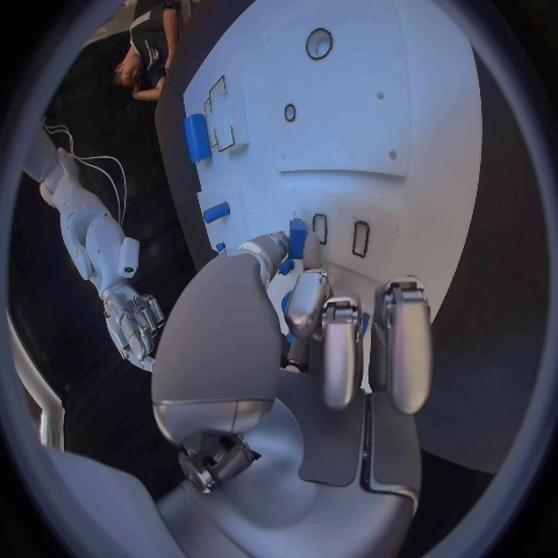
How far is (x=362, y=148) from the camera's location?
8.3 centimetres

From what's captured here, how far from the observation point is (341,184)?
0.111m

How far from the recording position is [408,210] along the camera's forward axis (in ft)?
0.275

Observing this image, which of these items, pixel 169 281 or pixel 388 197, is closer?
pixel 388 197

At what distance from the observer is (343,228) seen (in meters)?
0.122

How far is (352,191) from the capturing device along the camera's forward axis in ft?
0.353

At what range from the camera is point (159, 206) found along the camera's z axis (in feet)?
2.992

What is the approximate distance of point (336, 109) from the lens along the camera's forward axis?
0.265 ft

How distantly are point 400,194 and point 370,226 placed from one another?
0.097ft

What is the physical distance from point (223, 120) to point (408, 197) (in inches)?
7.63

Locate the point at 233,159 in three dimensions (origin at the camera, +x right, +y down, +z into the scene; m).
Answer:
(-0.065, -0.130, 0.185)

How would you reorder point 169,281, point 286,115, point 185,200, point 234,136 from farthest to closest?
1. point 169,281
2. point 185,200
3. point 234,136
4. point 286,115

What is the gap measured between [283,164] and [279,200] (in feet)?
0.109

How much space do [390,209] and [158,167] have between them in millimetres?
1269

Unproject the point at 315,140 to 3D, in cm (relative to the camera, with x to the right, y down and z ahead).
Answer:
(2.6, -8.6, 10.2)

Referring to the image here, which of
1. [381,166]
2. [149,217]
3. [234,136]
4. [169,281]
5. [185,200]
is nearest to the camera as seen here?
[381,166]

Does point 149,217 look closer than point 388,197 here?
No

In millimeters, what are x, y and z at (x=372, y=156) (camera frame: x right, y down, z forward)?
(60, -65, 81)

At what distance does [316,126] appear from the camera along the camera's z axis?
96 mm

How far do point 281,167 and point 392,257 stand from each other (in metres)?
0.116

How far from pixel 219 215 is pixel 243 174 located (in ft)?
0.195

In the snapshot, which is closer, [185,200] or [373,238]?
[373,238]

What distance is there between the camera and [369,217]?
10.3cm
